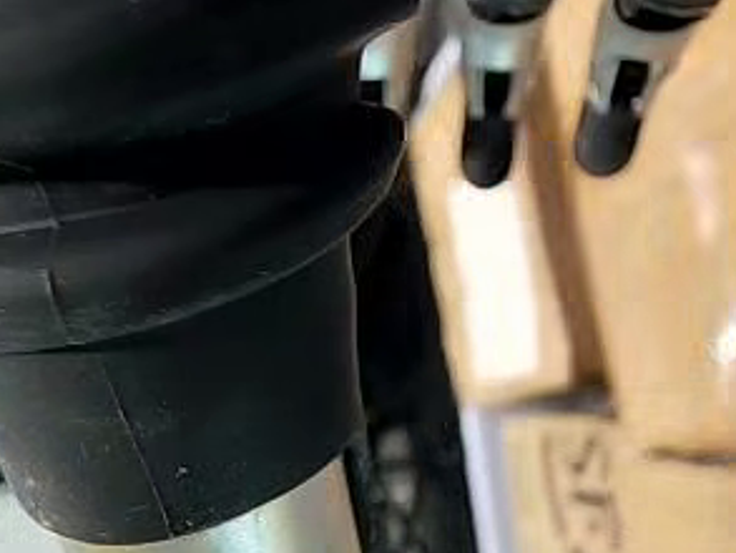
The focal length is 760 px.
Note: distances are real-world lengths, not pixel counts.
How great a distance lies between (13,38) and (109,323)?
0.02 m

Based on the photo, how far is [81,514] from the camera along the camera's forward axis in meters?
0.07

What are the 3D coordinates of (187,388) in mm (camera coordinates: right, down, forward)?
(-16, 10, 68)

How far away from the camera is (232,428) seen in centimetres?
7.2

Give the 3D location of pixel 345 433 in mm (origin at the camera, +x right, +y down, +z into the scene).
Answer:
(-2, 17, 82)

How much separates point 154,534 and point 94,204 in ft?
0.12

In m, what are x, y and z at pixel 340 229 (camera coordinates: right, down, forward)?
(-0.002, -0.004, 0.065)

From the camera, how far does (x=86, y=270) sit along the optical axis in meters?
0.06

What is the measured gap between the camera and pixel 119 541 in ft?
0.25

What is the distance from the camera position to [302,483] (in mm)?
79

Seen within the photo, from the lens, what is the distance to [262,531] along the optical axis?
7.9 centimetres

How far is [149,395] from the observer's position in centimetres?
6.7

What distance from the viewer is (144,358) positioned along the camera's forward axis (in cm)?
6.5

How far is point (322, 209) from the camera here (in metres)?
0.06
